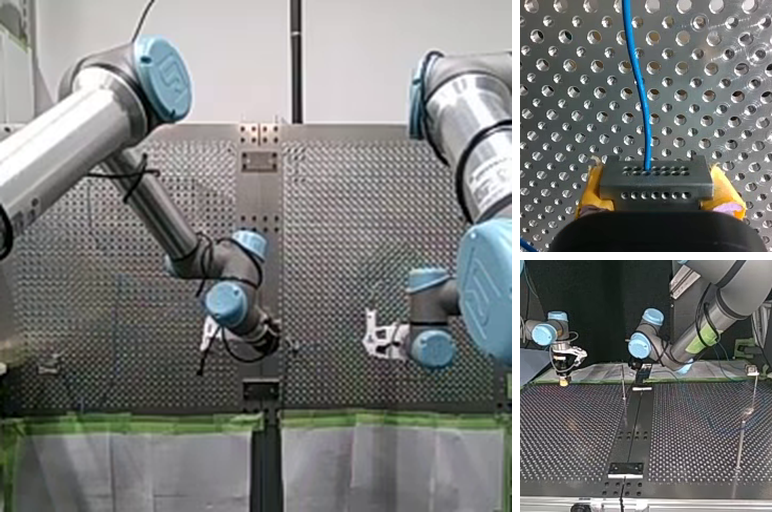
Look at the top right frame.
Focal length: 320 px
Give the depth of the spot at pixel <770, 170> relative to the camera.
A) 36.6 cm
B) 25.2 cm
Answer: B) 25.2 cm
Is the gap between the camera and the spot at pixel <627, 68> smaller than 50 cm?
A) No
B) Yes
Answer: B) Yes
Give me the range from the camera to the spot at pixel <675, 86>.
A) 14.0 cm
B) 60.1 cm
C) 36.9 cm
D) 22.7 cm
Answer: D) 22.7 cm
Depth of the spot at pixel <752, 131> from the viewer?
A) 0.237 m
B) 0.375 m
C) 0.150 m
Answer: A) 0.237 m
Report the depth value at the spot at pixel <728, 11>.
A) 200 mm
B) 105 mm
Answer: A) 200 mm
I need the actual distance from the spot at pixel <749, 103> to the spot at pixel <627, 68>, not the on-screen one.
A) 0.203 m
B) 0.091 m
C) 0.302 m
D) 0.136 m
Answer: B) 0.091 m
